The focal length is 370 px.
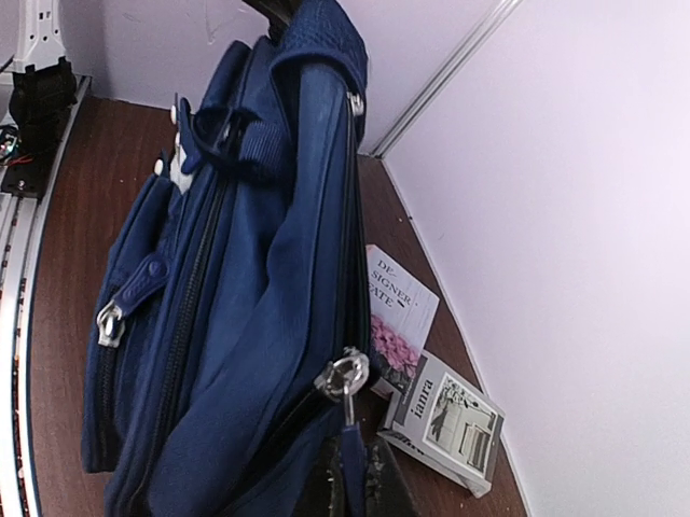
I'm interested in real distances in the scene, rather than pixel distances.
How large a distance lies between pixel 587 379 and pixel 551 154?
0.41 meters

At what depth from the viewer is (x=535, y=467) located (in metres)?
0.55

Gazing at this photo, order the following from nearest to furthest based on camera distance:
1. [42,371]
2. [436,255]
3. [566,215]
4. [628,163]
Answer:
1. [42,371]
2. [628,163]
3. [566,215]
4. [436,255]

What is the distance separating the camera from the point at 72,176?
0.42 metres

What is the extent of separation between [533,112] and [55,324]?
846 mm

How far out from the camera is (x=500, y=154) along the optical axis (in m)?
0.69

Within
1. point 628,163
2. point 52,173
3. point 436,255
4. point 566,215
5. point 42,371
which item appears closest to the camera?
point 42,371

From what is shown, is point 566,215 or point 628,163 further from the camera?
point 566,215

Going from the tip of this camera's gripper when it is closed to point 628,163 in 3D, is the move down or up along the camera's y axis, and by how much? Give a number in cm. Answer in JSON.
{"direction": "up", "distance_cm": 21.3}

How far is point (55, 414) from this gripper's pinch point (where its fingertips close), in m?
0.36

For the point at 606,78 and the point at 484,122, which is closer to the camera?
the point at 606,78

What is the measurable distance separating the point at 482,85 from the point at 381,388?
2.179ft

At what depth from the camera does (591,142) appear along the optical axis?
0.54 meters

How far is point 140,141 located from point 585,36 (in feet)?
2.80

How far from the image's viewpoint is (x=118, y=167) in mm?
471

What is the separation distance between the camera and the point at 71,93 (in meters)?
0.35

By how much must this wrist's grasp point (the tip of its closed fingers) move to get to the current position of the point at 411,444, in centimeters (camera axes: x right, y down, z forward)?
(8.2, 20.4, 36.1)

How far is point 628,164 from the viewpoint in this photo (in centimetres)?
48.4

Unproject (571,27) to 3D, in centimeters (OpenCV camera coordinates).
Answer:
(45.3, -46.8, 54.9)

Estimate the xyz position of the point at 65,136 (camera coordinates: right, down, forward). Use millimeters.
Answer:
(-452, -191, 436)

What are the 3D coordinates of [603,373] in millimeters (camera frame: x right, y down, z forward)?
(424, 196, 491)

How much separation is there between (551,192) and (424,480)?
53.8cm

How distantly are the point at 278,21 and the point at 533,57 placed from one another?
26.15 inches

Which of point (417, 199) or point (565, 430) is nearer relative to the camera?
point (565, 430)

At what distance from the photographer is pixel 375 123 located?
88.5 centimetres

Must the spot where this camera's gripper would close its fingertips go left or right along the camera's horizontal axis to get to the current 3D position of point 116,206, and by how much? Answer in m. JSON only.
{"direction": "left", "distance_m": 0.329}

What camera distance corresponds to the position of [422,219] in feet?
2.75
